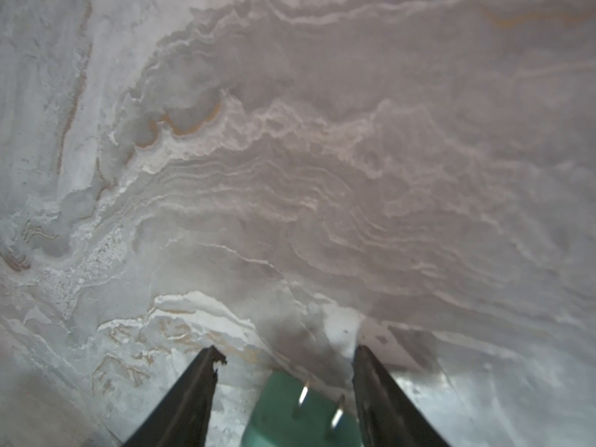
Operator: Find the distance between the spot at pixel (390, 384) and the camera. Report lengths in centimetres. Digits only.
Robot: 7.6
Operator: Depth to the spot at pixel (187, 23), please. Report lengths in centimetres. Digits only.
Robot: 9.2
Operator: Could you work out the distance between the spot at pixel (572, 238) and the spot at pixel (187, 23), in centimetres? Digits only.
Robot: 13.8
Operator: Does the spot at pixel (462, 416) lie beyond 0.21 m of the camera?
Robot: no
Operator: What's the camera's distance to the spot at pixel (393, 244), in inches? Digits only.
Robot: 3.3
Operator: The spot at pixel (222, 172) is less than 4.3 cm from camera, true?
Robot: no
